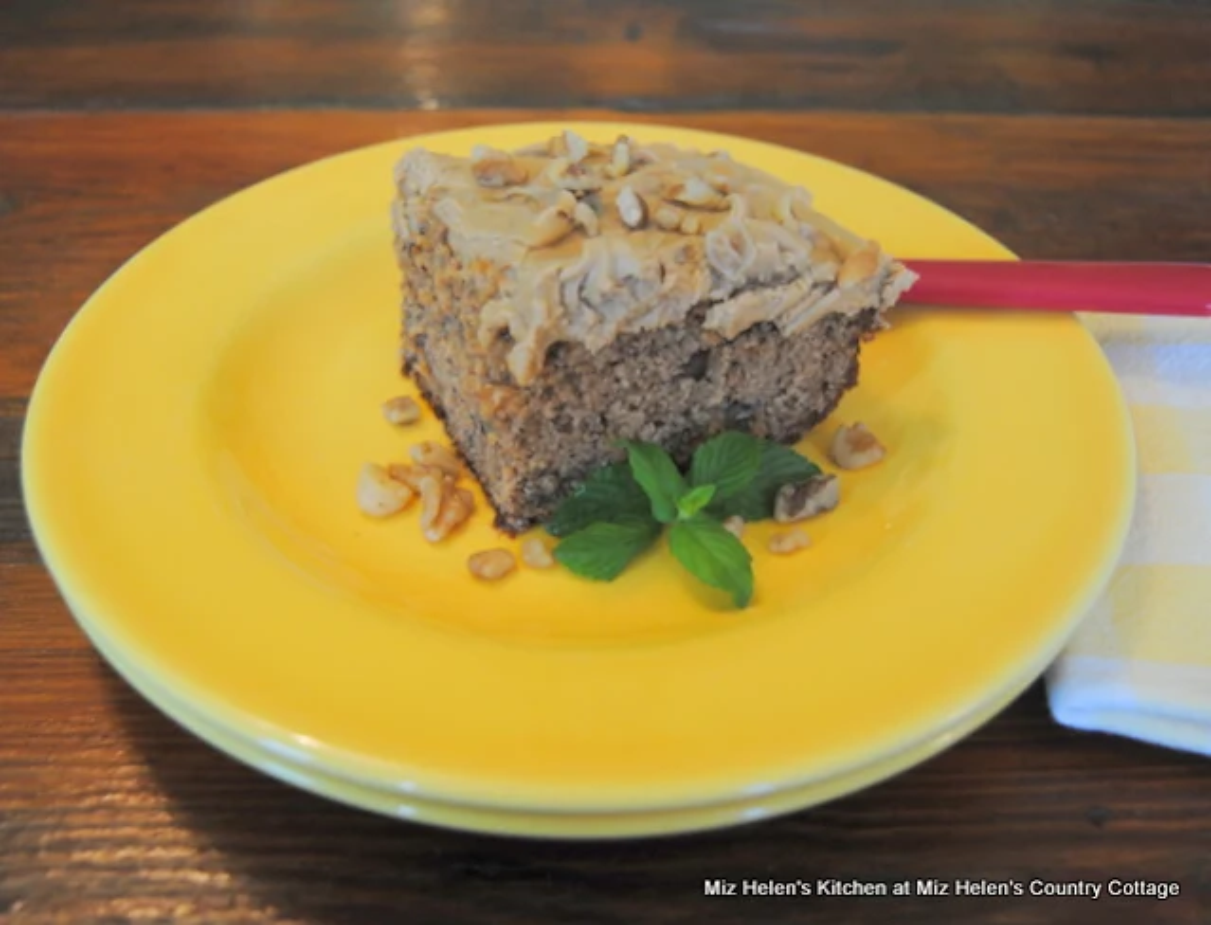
I need the width of the slice of cake near [620, 308]. Give it in m.
=> 0.061 meters
Sanity check: how long is the slice of cake near [620, 308] really (m)?
=> 0.099 meters
